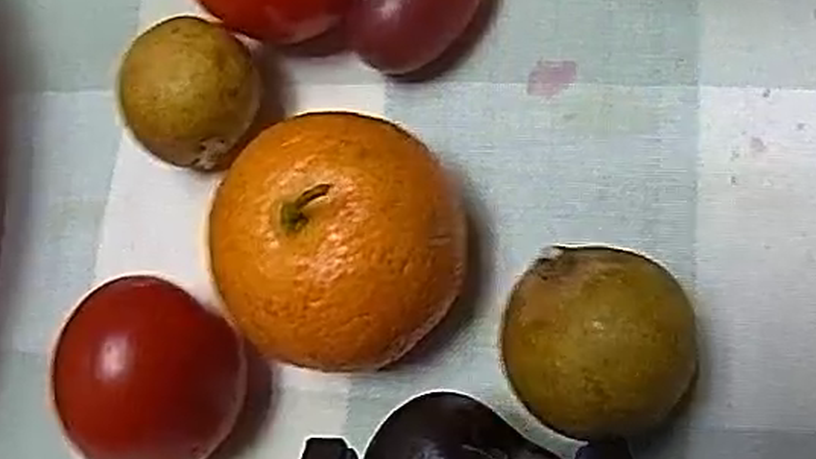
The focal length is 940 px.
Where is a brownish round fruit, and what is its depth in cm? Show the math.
Pixel: (599, 341)
Edge pixels: (499, 343), (699, 343)
Span in the image = 699 − 499 = 200 px
Physical span ≈ 2.7 cm
Distance from the camera = focal length × physical span ÷ span in the image = 940 × 2.7 ÷ 200 = 12.7 cm
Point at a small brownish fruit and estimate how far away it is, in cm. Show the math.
Pixel: (187, 90)
Edge pixels: (139, 147), (241, 38)
Span in the image = √((241 − 139)² + (147 − 38)²) = 149 px
Physical span ≈ 2.5 cm
Distance from the camera = focal length × physical span ÷ span in the image = 940 × 2.5 ÷ 149 = 15.8 cm
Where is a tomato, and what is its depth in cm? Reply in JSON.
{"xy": [146, 374], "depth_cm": 13.1}
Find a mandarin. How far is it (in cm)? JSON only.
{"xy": [339, 242], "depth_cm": 12.6}
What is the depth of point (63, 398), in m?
0.132
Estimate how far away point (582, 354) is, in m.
0.118
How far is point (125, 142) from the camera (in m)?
0.174
